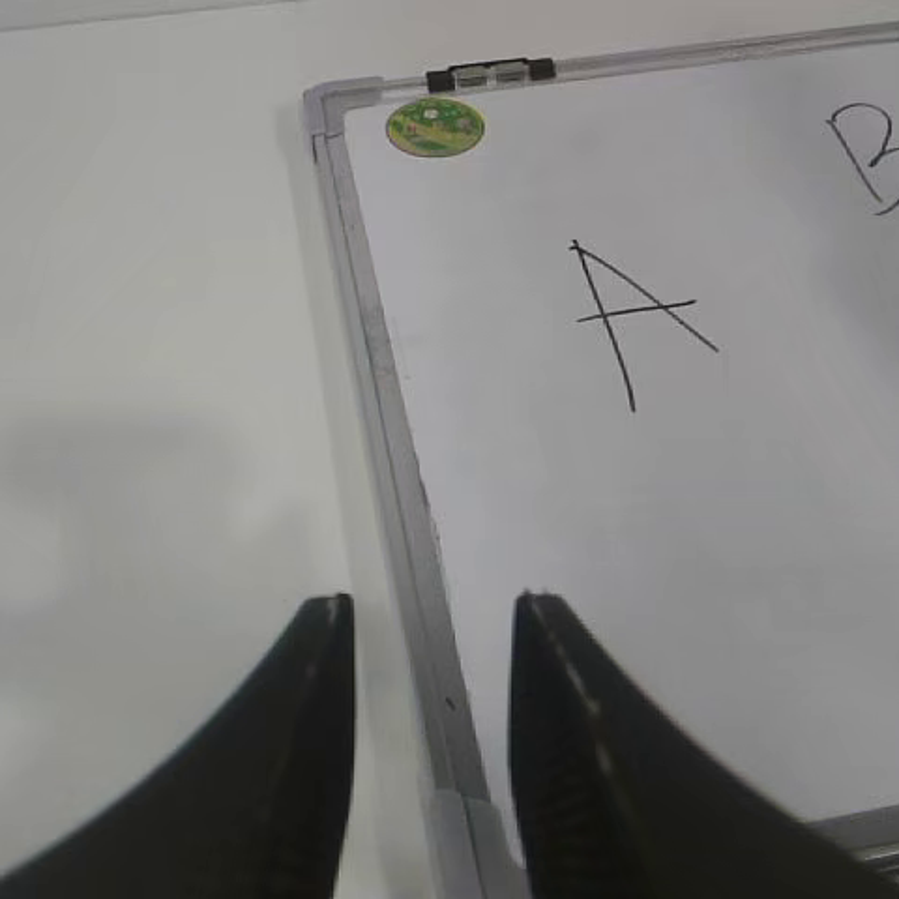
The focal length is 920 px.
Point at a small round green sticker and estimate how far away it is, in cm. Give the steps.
Position in the image: (435, 126)
Edge pixels: (388, 127), (484, 127)
Apparent size = 484 − 388 = 96 px
Real size ≈ 5.4 cm
Depth = focal length × real size / apparent size = 920 × 5.4 / 96 = 51.8 cm
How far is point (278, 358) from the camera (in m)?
0.420
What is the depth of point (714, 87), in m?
0.541
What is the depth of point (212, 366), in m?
0.417
